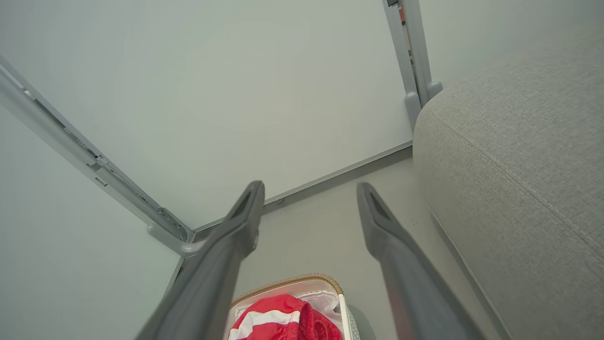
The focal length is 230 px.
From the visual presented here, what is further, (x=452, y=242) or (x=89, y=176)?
(x=89, y=176)

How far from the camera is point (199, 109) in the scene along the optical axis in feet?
2.372

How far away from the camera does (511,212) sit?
244 mm

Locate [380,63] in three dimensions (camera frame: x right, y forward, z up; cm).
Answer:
(22.1, 65.0, 35.0)

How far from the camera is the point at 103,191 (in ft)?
2.411

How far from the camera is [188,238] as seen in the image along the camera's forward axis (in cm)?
103.2

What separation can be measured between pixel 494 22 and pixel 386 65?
0.296m

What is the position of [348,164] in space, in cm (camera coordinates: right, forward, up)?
(16.8, 84.6, 8.1)

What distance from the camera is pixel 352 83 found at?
68.1cm

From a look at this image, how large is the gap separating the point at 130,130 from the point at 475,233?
3.161ft

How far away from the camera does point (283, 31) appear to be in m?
0.604

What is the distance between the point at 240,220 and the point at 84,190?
0.875 m

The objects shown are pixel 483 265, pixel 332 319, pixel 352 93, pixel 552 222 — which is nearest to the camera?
pixel 552 222

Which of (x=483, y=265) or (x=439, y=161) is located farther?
(x=439, y=161)

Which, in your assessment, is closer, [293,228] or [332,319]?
[332,319]

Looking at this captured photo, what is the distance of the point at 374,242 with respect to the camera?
0.282 ft

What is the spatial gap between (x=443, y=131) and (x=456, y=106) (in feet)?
0.150

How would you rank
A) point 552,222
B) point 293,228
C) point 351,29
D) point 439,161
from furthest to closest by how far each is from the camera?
point 293,228, point 351,29, point 439,161, point 552,222

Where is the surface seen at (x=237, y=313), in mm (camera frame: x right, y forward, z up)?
(-152, 533, -297)

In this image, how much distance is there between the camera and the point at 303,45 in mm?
623

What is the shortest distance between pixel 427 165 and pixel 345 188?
1.558ft

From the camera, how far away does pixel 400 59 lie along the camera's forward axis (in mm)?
647

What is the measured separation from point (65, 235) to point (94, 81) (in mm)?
444
